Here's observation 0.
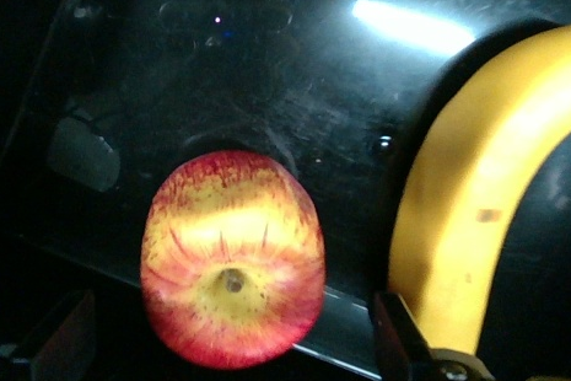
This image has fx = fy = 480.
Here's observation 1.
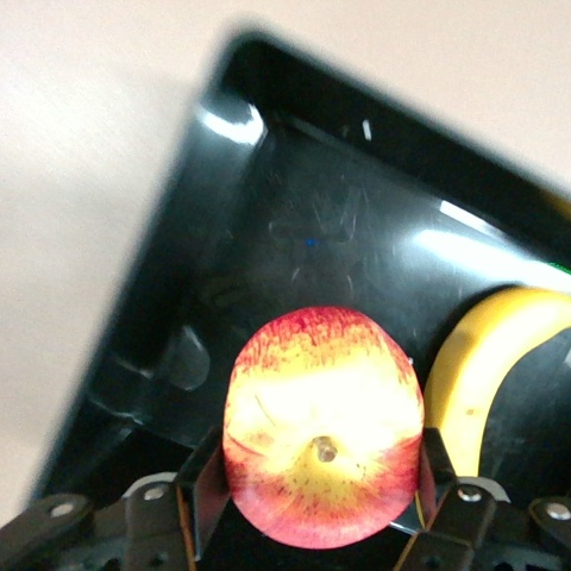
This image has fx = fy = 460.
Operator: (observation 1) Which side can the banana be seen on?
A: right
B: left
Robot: A
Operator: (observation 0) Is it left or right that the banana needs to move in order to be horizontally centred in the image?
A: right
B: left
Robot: B
